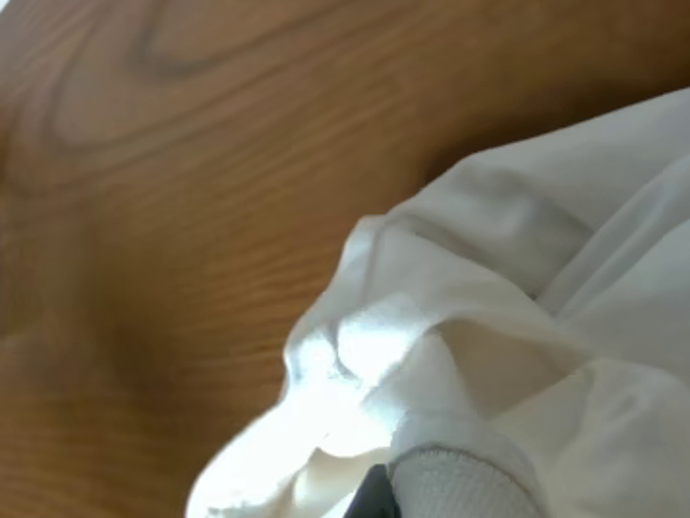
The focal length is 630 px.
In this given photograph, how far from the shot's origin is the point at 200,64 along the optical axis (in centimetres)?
29.1

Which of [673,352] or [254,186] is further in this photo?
[254,186]

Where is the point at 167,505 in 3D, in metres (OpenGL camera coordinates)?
(-0.091, -0.128, -0.330)

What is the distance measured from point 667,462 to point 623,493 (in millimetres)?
13

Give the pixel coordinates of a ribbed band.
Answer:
(462, 497)

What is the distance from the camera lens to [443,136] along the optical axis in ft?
0.662

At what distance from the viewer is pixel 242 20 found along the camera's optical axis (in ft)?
0.882

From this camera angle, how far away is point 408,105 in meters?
0.211

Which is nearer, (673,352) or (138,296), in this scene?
(673,352)

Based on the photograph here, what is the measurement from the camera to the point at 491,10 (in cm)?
18.8

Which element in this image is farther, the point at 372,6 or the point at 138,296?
the point at 138,296

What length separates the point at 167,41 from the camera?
308mm

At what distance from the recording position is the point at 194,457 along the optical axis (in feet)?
1.021

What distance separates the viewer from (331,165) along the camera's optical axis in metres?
0.237

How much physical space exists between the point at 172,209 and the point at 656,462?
243 millimetres

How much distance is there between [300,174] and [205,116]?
68mm

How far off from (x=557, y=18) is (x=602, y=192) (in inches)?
2.07

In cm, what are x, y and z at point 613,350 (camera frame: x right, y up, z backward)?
(6.9, -2.4, -15.4)
